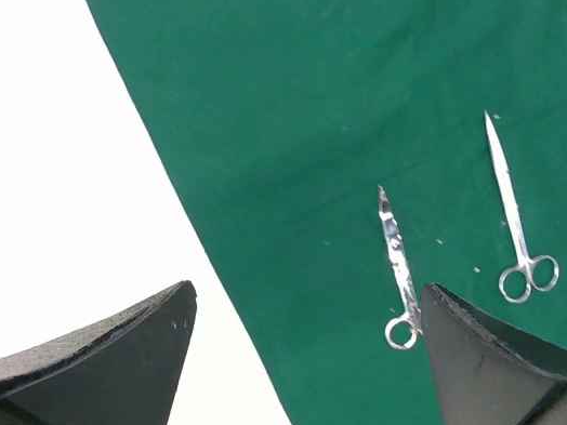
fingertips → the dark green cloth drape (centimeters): 20.2
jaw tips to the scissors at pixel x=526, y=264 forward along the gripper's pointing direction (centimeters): 13.3
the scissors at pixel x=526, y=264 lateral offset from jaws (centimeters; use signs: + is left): -17.4
